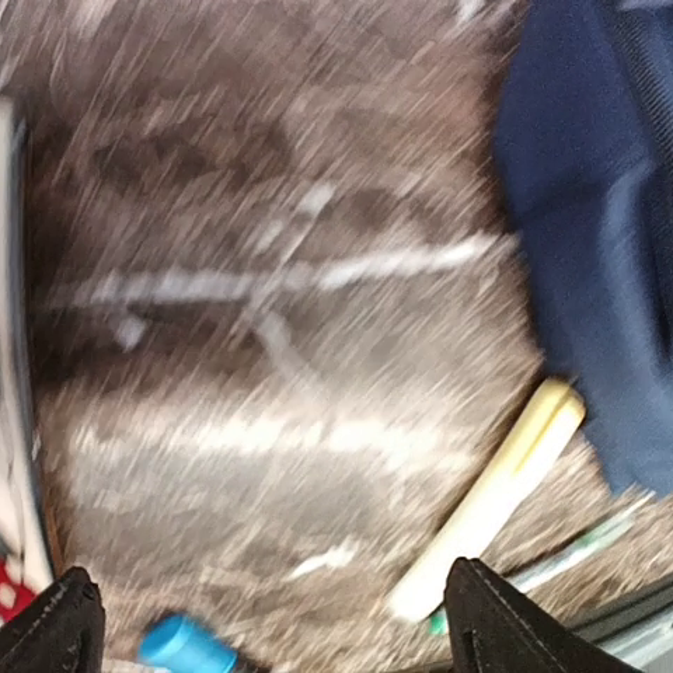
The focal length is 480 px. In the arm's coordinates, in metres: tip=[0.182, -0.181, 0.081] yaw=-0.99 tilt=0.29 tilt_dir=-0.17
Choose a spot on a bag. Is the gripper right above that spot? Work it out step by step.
Bag: pixel (609, 143)
Going straight down, the gripper lands at: (232, 455)
Offset right in the image ≈ 0.102 m
Offset up in the image ≈ 0.103 m
Image right, in the arm's axes = (cos(yaw), sin(yaw)) = (cos(-0.99), sin(-0.99)) = (0.549, -0.836)
Image up, in the arm's axes = (-sin(yaw), cos(yaw)) = (0.836, 0.549)
Move = offset right × image right + offset up × image up = 0.102 × (0.549, -0.836) + 0.103 × (0.836, 0.549) = (0.142, -0.029) m
Goal = tip + move = (0.182, -0.181) + (0.142, -0.029) = (0.324, -0.210) m
Length of the move = √(0.142² + (-0.029)²) = 0.145 m
Lined up (within 0.02 m)? 0.145 ≥ 0.02, so no
